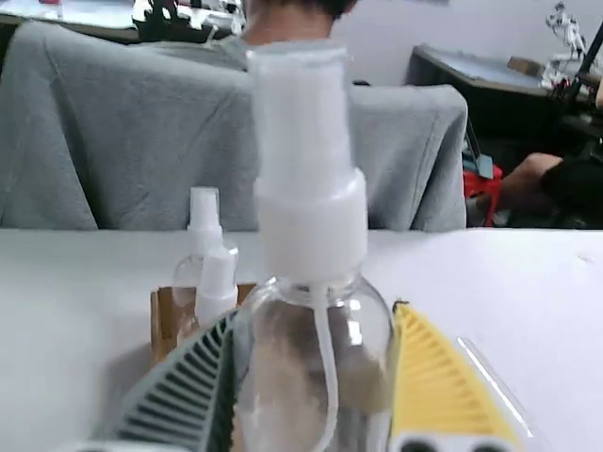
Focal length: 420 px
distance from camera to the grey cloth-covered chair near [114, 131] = 38 cm
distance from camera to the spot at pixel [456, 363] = 9 cm
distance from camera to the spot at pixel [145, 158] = 40 cm
